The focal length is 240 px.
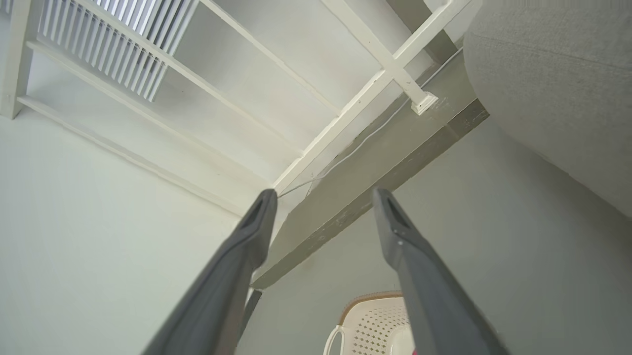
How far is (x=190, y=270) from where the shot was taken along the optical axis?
0.967 m

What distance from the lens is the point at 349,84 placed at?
0.941m

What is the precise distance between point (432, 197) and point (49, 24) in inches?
47.41

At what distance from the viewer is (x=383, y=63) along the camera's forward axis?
2.251 ft

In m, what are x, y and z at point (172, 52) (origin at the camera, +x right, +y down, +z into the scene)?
(-0.422, -0.372, 0.705)

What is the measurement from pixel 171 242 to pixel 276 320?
50.5cm

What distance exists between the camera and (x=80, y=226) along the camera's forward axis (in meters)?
0.800

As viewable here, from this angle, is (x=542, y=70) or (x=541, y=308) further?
(x=541, y=308)

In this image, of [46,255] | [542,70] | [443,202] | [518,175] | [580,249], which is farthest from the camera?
[46,255]

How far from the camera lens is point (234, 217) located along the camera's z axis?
104.6cm

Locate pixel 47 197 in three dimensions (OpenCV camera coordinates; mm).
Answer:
(-880, 65, 759)

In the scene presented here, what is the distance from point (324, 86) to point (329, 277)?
70.4 cm

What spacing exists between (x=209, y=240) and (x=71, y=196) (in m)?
0.485

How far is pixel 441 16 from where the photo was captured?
61.8 centimetres

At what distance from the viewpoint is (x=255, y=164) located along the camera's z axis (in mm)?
1092

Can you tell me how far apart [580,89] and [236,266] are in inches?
12.70

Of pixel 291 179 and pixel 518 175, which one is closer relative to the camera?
pixel 518 175

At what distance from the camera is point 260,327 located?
38.16 inches

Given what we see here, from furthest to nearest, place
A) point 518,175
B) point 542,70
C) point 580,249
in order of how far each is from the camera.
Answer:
point 518,175, point 580,249, point 542,70

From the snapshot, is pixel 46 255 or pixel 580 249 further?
pixel 46 255

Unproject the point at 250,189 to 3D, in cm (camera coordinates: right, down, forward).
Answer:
(-28.5, 5.3, 108.1)

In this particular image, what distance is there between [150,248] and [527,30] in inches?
45.43

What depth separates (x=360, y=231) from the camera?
0.804 metres
